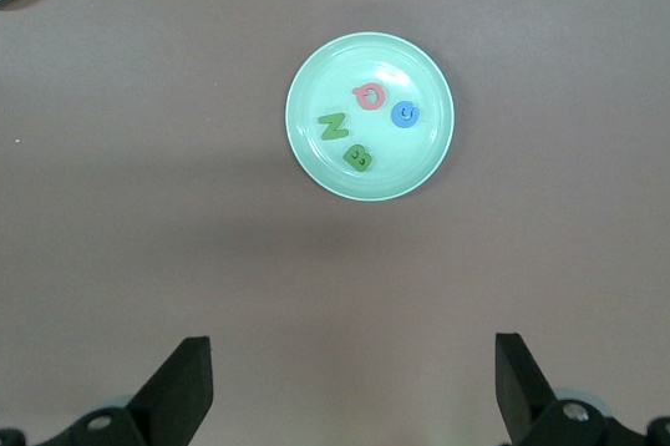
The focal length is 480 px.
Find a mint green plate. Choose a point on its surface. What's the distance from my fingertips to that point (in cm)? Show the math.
Where the fingertips would meet: at (353, 343), depth ≈ 16.4 cm
Mint green plate: at (370, 109), depth ≈ 58.5 cm
Ahead = object depth - fingertip depth = 58.5 - 16.4 = 42.1 cm
Right of the fingertips ≈ -0.7 cm
Down from the fingertips ≈ -13.1 cm
Distance = √(ahead² + right² + down²) = √(42.1² + (-0.7)² + (-13.1)²) = 44.1 cm
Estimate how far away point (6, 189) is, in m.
0.626
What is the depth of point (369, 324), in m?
0.634
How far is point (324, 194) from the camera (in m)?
0.608
